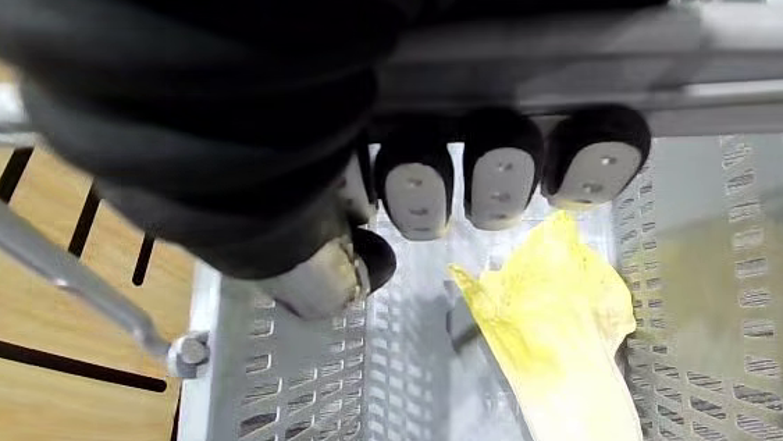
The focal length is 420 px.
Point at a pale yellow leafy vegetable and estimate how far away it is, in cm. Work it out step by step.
Location: (554, 312)
Edge pixels: (512, 386), (634, 326)
Size in pixels = sqrt((634 - 512)^2 + (386 - 326)^2) = 136 px
True size ≈ 9.2 cm
Depth = focal length * true size / size in pixels = 420 * 9.2 / 136 = 28.4 cm
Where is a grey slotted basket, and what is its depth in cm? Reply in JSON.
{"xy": [366, 433], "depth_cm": 32.2}
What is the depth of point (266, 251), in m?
0.071
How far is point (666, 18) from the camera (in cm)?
6.6
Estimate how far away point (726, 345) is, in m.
0.179
